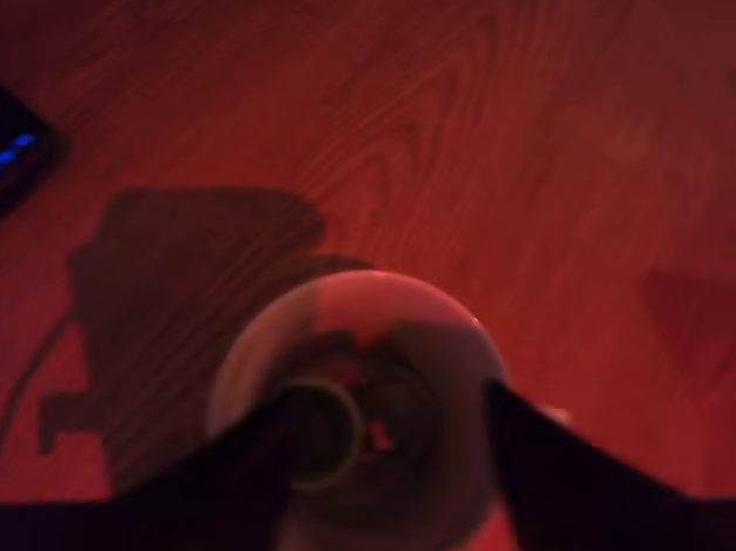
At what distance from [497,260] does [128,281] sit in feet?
0.549

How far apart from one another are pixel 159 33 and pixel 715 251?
0.306 meters

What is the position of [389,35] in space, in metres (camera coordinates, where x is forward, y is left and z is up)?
(0.296, -0.012, 0.132)

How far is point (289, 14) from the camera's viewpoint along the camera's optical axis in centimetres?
29.1

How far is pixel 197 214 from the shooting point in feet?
0.803

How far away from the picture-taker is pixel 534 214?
10.62 inches

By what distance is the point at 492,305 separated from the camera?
250 mm

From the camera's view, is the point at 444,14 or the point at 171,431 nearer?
the point at 171,431

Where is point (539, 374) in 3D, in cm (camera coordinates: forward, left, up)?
(24.2, -7.7, -4.5)

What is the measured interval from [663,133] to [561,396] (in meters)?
0.165

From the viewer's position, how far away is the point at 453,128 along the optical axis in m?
0.281

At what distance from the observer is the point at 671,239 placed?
0.276 metres

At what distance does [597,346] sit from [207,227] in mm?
187

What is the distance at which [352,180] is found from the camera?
0.262m

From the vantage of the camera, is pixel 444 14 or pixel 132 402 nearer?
pixel 132 402

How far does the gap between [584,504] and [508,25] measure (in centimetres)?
29.6

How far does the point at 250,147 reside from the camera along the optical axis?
26.0 centimetres

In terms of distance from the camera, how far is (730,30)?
336 millimetres

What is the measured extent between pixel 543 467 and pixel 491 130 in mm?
222

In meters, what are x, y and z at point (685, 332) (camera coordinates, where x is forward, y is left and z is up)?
(0.259, -0.152, -0.027)
